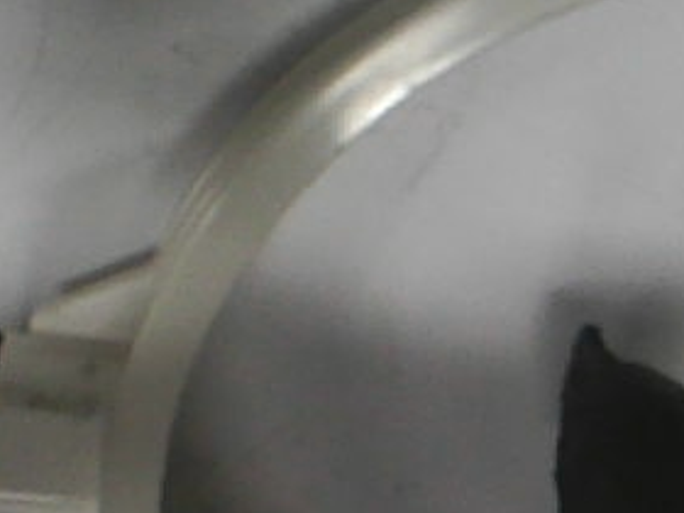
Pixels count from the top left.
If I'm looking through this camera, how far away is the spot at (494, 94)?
The depth is 13.1cm.

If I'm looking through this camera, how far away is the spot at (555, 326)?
The depth is 13.8cm.

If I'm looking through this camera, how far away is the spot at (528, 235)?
The depth is 13.5cm.

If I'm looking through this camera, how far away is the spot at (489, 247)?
The depth is 13.5cm.

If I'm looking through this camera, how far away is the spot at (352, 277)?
The depth is 13.4cm.

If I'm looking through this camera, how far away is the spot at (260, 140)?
The depth is 11.5cm.

